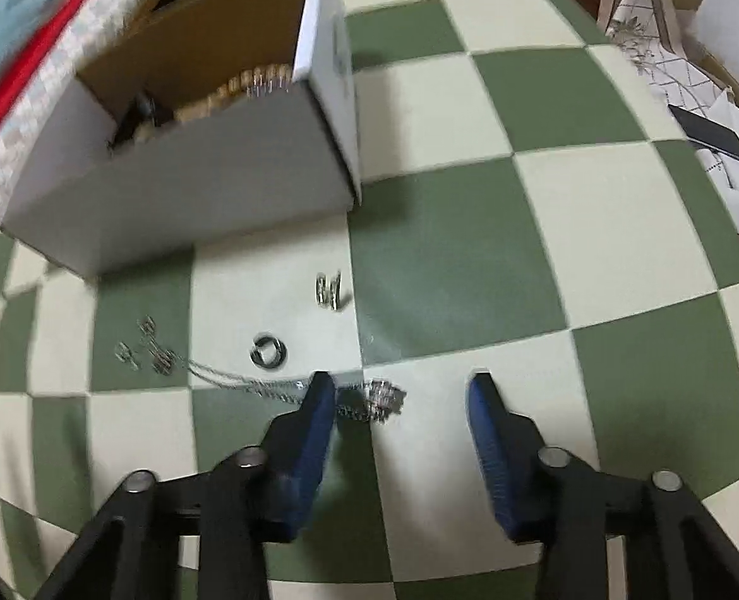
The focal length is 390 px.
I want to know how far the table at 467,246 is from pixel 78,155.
approximately 23.7 centimetres
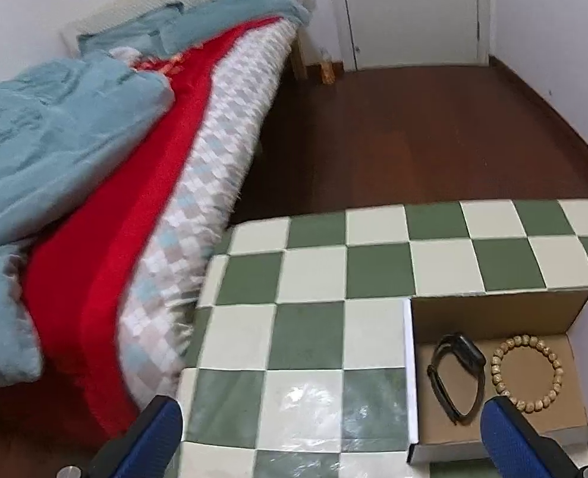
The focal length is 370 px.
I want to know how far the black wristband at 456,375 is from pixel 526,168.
approximately 120.3 centimetres
